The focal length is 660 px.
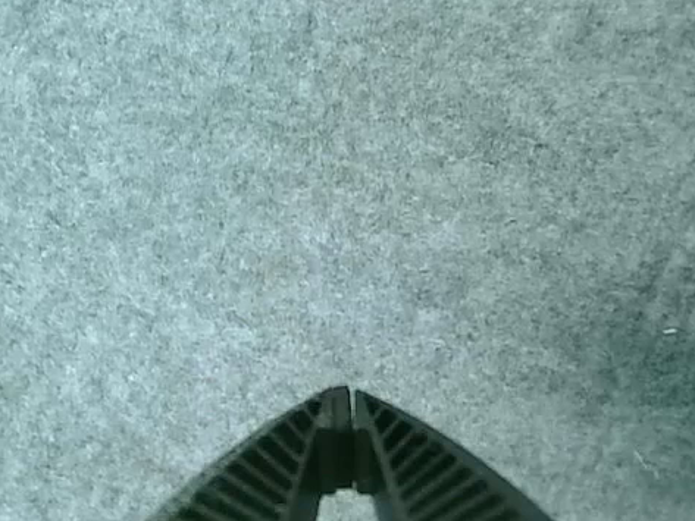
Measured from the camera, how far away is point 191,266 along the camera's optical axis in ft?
0.819

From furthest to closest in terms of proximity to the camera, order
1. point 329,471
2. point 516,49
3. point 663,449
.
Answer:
point 516,49
point 663,449
point 329,471

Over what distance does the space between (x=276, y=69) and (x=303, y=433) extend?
6.58 inches

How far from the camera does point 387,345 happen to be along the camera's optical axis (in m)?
0.221

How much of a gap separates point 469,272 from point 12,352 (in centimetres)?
18.1

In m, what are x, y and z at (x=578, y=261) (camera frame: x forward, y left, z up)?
(0.206, -0.073, 0.000)

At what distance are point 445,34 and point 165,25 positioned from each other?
0.112 meters

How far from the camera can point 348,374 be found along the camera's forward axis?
22.4cm

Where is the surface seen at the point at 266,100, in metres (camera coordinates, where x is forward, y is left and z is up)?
(0.250, 0.030, 0.059)

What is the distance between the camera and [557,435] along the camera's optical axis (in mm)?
200

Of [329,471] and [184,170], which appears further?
[184,170]

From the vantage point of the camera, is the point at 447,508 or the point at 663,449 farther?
the point at 663,449

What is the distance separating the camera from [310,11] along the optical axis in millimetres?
249

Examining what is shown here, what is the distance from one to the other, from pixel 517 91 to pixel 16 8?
21.3 cm

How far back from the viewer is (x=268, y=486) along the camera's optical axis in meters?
0.100

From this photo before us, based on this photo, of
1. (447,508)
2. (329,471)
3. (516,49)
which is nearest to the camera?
(447,508)

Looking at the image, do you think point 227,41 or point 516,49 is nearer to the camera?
point 516,49

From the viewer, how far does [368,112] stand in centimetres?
23.7

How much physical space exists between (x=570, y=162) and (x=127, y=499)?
19.5 cm

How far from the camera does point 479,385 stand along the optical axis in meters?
0.210

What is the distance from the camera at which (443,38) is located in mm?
232

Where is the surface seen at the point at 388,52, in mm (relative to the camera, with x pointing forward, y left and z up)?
(237, -15, 73)

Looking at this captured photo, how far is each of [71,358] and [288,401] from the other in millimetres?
90
